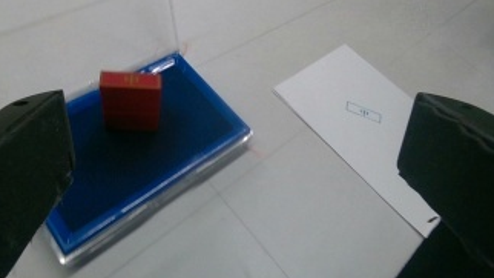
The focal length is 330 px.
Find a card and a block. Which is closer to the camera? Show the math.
Card: pixel (362, 129), depth ≈ 26.4 cm
Block: pixel (129, 100), depth ≈ 19.1 cm
Compare the depths: 19.1 < 26.4
Closer to the camera: block
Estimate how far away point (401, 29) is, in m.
0.348
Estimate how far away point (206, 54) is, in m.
0.276
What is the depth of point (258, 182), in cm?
22.2
